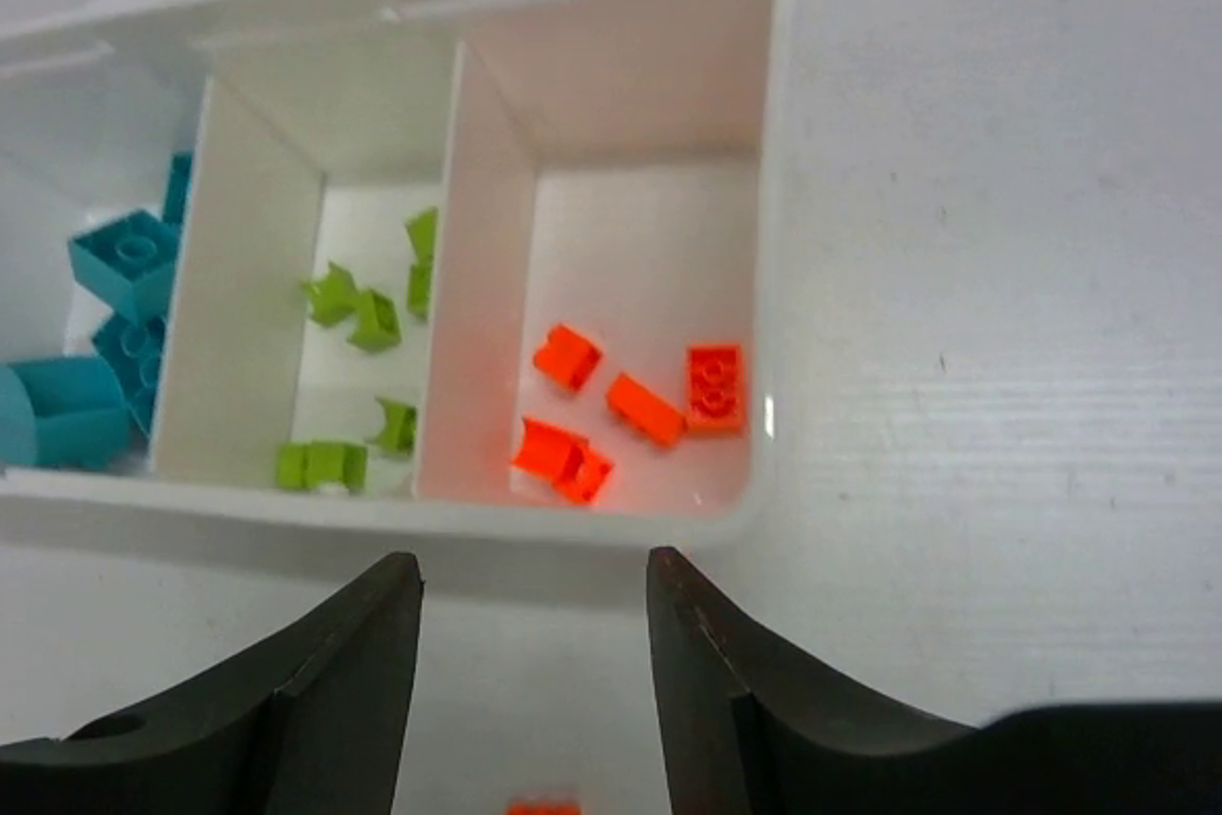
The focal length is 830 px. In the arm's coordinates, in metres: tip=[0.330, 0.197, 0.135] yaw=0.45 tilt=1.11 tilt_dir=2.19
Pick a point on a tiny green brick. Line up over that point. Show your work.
Tiny green brick: at (420, 227)
Where the gripper would land: (666, 594)
Error right in the image ≈ -0.071 m
Error up in the image ≈ 0.121 m
Image right, in the arm's axes = (cos(yaw), sin(yaw)) = (cos(0.45), sin(0.45)) = (0.900, 0.435)
Image up, in the arm's axes = (-sin(yaw), cos(yaw)) = (-0.435, 0.900)
Move = error right * image right + error up * image up = -0.071 * (0.900, 0.435) + 0.121 * (-0.435, 0.900) = (-0.117, 0.078) m
Target = tip + move = (0.330, 0.197) + (-0.117, 0.078) = (0.213, 0.275) m
Distance to move = sqrt((-0.117)^2 + 0.078^2) = 0.141 m
Lined up to begin with (within 0.02 m)? 0.141 >= 0.02, so no
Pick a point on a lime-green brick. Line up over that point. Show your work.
Lime-green brick: at (291, 466)
Where the gripper would land: (666, 594)
Error right in the image ≈ -0.126 m
Error up in the image ≈ 0.047 m
Image right, in the arm's axes = (cos(yaw), sin(yaw)) = (cos(0.45), sin(0.45)) = (0.900, 0.435)
Image up, in the arm's axes = (-sin(yaw), cos(yaw)) = (-0.435, 0.900)
Move = error right * image right + error up * image up = -0.126 * (0.900, 0.435) + 0.047 * (-0.435, 0.900) = (-0.134, -0.013) m
Target = tip + move = (0.330, 0.197) + (-0.134, -0.013) = (0.196, 0.184) m
Distance to move = sqrt((-0.134)^2 + (-0.013)^2) = 0.135 m
Lined up to begin with (within 0.02 m)? 0.135 >= 0.02, so no
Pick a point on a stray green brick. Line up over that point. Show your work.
Stray green brick: at (379, 325)
Where the gripper would land: (666, 594)
Error right in the image ≈ -0.088 m
Error up in the image ≈ 0.090 m
Image right, in the arm's axes = (cos(yaw), sin(yaw)) = (cos(0.45), sin(0.45)) = (0.900, 0.435)
Image up, in the arm's axes = (-sin(yaw), cos(yaw)) = (-0.435, 0.900)
Move = error right * image right + error up * image up = -0.088 * (0.900, 0.435) + 0.090 * (-0.435, 0.900) = (-0.118, 0.043) m
Target = tip + move = (0.330, 0.197) + (-0.118, 0.043) = (0.212, 0.240) m
Distance to move = sqrt((-0.118)^2 + 0.043^2) = 0.126 m
Lined up to begin with (within 0.02 m)? 0.126 >= 0.02, so no
